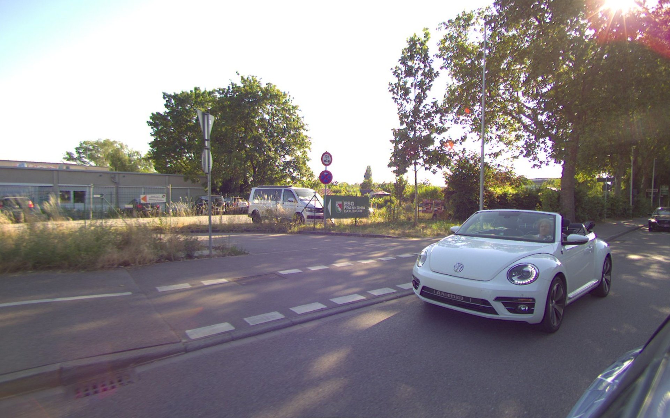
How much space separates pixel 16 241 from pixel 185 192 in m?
35.6

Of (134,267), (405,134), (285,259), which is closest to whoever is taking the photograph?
(134,267)

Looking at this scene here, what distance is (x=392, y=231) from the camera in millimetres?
13574

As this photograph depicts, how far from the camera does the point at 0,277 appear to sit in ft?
17.1

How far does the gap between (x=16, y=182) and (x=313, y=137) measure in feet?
99.7

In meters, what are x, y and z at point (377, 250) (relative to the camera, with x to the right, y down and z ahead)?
(1.26, 1.18, 9.26)

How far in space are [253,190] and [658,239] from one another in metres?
18.5

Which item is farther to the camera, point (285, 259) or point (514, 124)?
point (514, 124)

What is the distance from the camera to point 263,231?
46.8 ft

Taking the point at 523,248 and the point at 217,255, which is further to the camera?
the point at 217,255

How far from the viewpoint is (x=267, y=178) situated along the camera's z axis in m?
38.2

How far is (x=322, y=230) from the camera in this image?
1407cm

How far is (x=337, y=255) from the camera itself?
847cm

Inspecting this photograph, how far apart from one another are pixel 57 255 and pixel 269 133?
1356 inches

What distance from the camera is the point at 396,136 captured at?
15864 mm

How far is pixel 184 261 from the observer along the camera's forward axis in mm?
7157

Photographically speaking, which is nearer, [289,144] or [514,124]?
[514,124]

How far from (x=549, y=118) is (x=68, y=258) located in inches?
869

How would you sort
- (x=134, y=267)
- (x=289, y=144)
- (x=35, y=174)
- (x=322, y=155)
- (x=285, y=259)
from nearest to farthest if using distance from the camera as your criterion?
(x=134, y=267)
(x=285, y=259)
(x=322, y=155)
(x=35, y=174)
(x=289, y=144)

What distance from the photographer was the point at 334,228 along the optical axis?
46.8 ft

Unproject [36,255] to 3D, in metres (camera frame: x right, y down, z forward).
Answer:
(-5.02, 0.82, 5.92)

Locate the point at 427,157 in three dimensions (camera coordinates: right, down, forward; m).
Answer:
(4.50, -2.11, 16.01)

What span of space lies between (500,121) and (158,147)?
45765 millimetres
